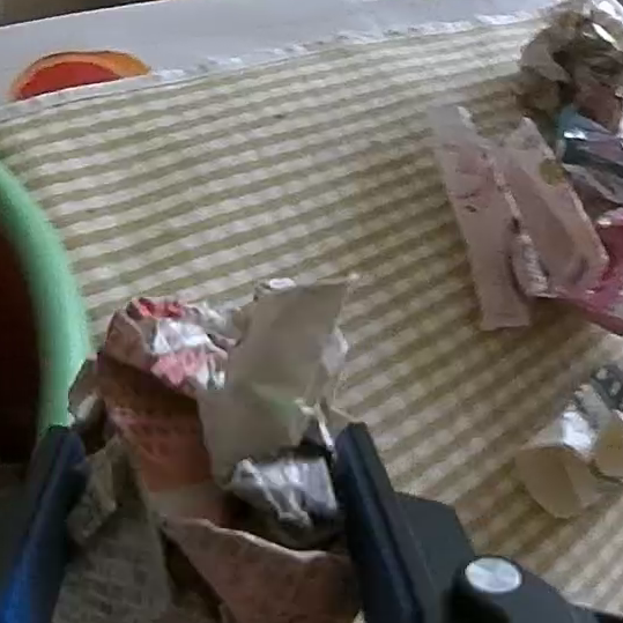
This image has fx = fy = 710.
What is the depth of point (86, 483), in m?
0.10
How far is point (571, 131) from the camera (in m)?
0.33
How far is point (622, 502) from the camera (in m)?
0.25
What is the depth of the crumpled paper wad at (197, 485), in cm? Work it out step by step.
Physical size ~ 3.5 cm
Edge pixels: (84, 489), (329, 482)
Apparent size = sqrt((329 - 84)**2 + (489 - 482)**2) = 245 px
Depth = focal length * physical size / apparent size = 710 * 3.5 / 245 = 10.1 cm
